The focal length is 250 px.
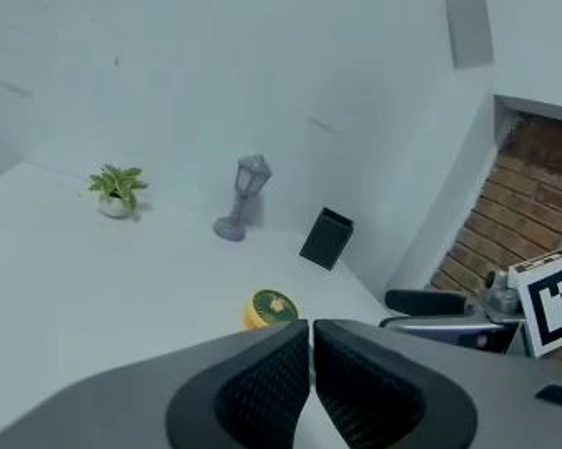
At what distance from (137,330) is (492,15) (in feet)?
3.410

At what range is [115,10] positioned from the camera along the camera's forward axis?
1.103 ft

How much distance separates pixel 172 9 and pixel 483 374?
61.8 cm

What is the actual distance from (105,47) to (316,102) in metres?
0.473

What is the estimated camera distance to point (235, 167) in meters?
0.572

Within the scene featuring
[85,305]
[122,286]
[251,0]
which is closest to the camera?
[85,305]

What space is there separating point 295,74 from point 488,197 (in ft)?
2.369

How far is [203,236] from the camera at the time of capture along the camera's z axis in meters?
0.508

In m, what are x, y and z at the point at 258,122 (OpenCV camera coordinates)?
(-0.054, -0.231, 0.540)

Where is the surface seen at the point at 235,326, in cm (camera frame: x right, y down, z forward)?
(-6.3, 14.0, 33.5)

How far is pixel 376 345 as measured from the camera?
0.075 meters

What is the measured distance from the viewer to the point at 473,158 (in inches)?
24.98

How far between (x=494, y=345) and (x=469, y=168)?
69.7cm

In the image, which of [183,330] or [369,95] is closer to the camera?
[183,330]

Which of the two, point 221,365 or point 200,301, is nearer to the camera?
point 221,365

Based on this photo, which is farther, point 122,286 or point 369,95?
point 369,95

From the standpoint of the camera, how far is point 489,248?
2.097ft

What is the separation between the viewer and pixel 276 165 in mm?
605

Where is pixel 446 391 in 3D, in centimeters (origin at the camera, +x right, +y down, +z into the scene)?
(3.9, 4.2, 4.9)

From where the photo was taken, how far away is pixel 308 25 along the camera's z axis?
46.3 centimetres

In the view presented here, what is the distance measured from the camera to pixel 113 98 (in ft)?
1.375

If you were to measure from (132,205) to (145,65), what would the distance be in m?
0.275

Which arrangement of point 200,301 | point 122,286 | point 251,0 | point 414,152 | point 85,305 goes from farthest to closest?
1. point 414,152
2. point 251,0
3. point 200,301
4. point 122,286
5. point 85,305
